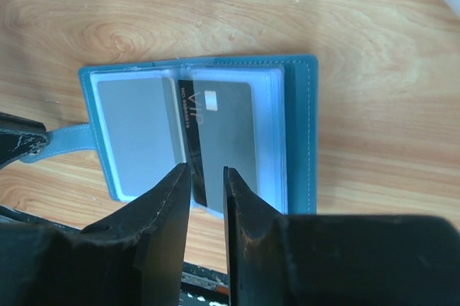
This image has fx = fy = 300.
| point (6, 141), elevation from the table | 47 mm |
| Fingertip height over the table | 50 mm |
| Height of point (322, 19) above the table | 0 mm |
